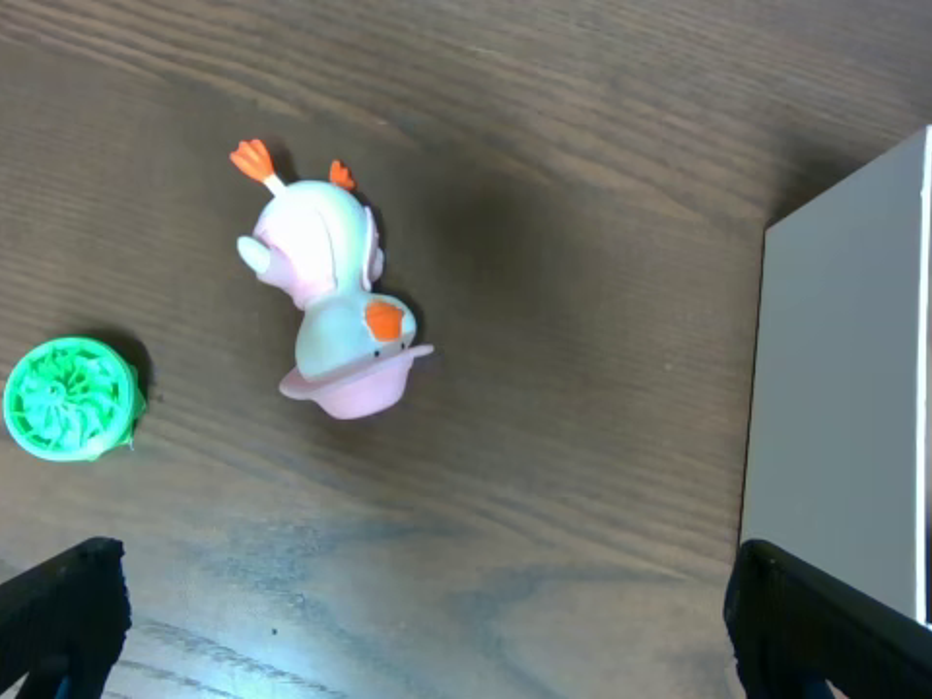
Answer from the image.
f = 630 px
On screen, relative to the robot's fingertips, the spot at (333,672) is lower.
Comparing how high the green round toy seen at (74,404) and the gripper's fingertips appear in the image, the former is higher.
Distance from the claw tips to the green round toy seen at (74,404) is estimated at 8 in.
